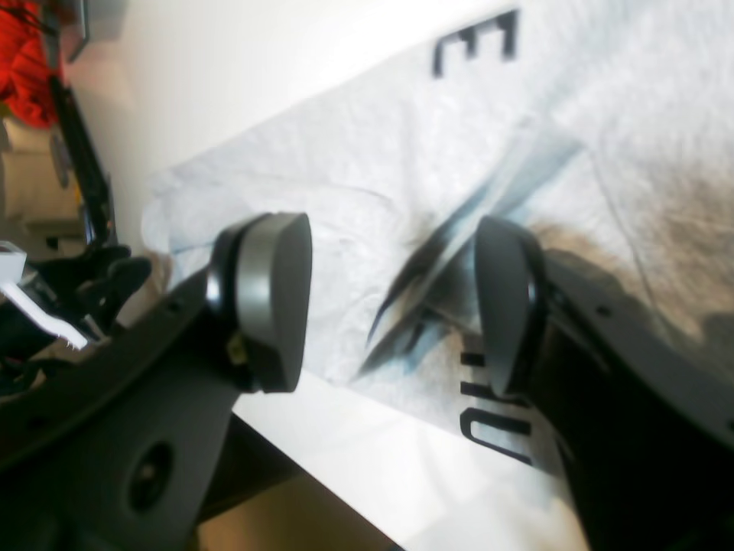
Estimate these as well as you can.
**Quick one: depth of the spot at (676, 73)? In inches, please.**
4.8

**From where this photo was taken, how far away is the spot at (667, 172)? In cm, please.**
12.8

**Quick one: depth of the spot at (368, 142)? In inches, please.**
9.0

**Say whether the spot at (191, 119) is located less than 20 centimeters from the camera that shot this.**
no

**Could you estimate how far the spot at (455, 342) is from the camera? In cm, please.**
20.2

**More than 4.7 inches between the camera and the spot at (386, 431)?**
yes

